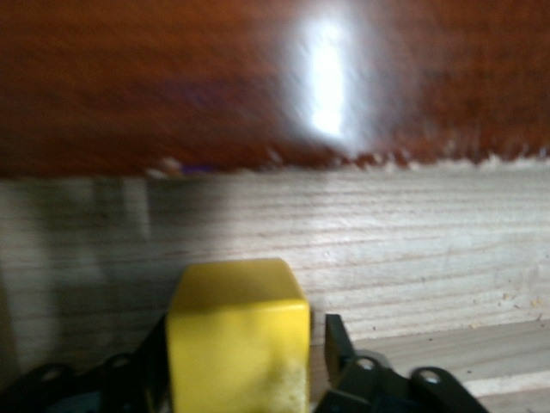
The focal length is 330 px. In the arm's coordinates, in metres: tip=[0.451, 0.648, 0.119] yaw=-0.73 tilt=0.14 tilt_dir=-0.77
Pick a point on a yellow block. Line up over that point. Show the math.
Yellow block: at (237, 322)
Where the gripper would land: (255, 329)
Offset right in the picture ≈ -0.009 m
Offset up in the picture ≈ 0.025 m
Picture right, in the arm's axes = (cos(yaw), sin(yaw)) = (cos(-0.73), sin(-0.73)) = (0.745, -0.667)
Picture up, in the arm's axes = (-sin(yaw), cos(yaw)) = (0.667, 0.745)
Move = offset right × picture right + offset up × picture up = -0.009 × (0.745, -0.667) + 0.025 × (0.667, 0.745) = (0.010, 0.025) m
Goal = tip + move = (0.451, 0.648) + (0.010, 0.025) = (0.461, 0.673) m
Length of the move = √(0.010² + 0.025²) = 0.027 m
Already lined up (within 0.02 m)? 0.027 ≥ 0.02, so no
